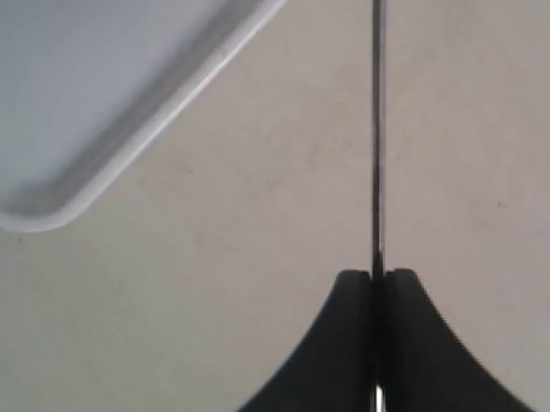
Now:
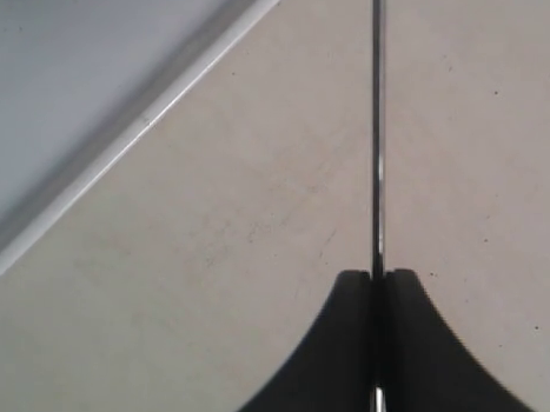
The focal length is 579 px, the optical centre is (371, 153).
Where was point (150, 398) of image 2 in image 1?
[217, 313]
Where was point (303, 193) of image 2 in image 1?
[366, 116]
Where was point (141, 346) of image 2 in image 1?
[208, 263]
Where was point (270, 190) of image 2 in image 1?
[333, 112]
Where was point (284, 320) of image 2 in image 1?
[347, 243]
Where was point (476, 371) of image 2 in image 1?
on the gripper
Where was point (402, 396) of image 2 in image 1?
on the gripper
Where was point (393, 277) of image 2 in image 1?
on the gripper
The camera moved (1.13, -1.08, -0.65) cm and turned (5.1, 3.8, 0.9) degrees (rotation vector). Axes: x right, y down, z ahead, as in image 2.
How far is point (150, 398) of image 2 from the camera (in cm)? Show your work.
In image 1: (217, 313)
Lens distortion: small
With the camera's turn undone = (217, 313) rotated by (-5.1, -3.8, -0.9) degrees = (173, 377)
Parallax in x = 173 − 150 = 23 px
Pixels from centre = 173 − 371 = -198 px
Depth = (focal length × move right − pixels from centre × move ahead) / parallax = (579 × 1.13 − (-198) × (-0.65)) / 23 = (654.27 − 128.7) / 23 = 525.57 / 23 = 22.9 cm
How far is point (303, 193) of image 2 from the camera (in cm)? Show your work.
In image 1: (366, 116)
Lens distortion: small
With the camera's turn undone = (366, 116) rotated by (-5.1, -3.8, -0.9) degrees = (327, 168)
Parallax in y = 168 − 193 = -25 px
Pixels from centre = 168 − 153 = 15 px
Depth = (focal length × move down − pixels from centre × move ahead) / parallax = (579 × (-1.08) − 15 × (-0.65)) / (-25) = (-625.32 − (-9.75)) / (-25) = -615.57 / (-25) = 24.6 cm
